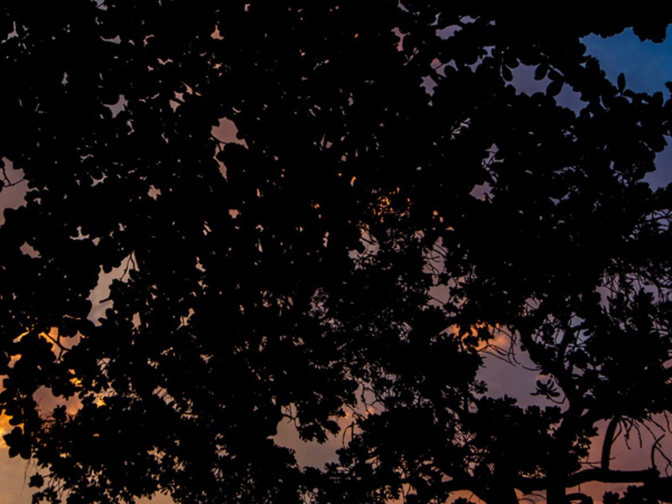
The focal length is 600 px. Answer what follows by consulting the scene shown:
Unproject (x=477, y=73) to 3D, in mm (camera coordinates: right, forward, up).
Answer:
(1157, 5049, 1441)

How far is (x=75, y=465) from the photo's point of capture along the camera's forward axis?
6921 millimetres

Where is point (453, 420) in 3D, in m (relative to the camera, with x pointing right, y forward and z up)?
(2.38, 11.91, -3.44)

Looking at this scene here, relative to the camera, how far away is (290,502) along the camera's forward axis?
11.1m

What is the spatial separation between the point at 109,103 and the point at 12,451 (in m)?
3.44

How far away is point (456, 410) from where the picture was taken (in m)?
10.3

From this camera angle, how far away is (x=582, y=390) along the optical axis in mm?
8461

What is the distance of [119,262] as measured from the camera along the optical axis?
549 centimetres

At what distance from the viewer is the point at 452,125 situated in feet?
17.2

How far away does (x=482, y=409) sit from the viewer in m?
8.49

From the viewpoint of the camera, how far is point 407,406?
11.9 meters

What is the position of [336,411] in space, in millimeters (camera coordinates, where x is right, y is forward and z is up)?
(6, 7011, -1922)

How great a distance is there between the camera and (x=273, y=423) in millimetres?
5976
